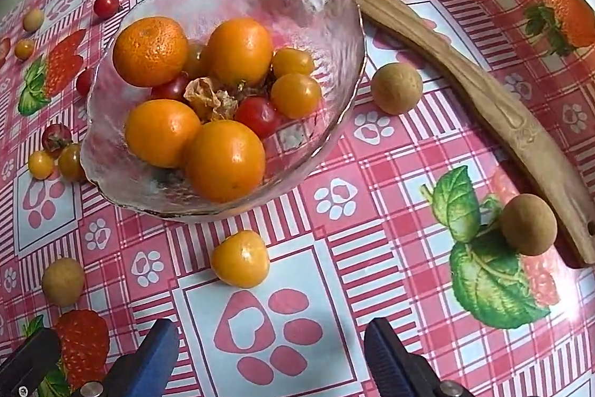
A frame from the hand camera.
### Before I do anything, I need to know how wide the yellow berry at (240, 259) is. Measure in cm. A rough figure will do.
2 cm

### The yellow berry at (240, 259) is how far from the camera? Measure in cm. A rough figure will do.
13 cm

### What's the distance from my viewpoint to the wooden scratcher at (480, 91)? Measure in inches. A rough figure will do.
5 in

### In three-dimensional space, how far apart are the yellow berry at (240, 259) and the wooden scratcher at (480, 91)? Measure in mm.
144 mm

